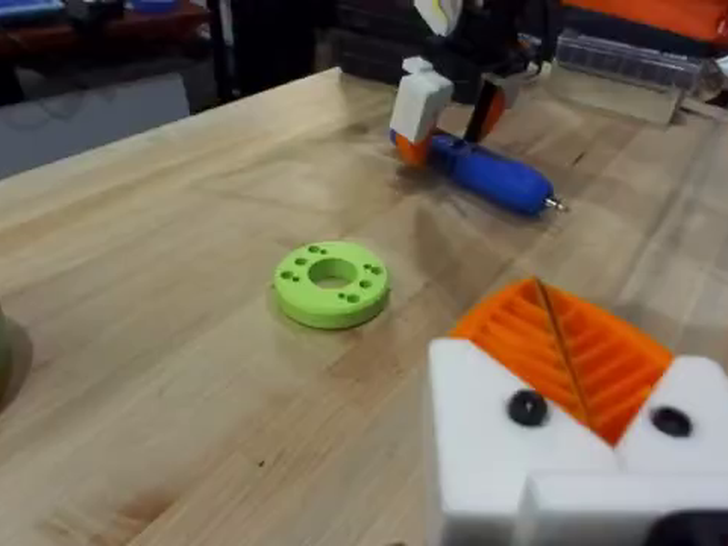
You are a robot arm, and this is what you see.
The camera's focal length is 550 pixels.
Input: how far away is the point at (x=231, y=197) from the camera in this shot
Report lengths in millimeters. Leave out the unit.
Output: 557
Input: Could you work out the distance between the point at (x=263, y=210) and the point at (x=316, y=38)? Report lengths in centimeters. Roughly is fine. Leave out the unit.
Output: 208
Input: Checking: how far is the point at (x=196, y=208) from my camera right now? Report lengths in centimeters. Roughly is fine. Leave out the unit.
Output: 54
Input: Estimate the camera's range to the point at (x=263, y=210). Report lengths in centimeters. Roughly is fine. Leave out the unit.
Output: 54
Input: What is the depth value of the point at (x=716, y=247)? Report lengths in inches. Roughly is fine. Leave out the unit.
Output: 20
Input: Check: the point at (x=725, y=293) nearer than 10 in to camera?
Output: No.
